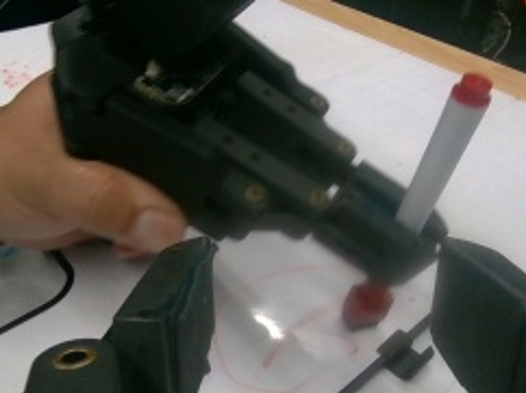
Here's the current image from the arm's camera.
The true width of the white marker at pixel [468, 103] is 0.01 meters.
The overall length of the white marker at pixel [468, 103] works out to 0.05 meters.
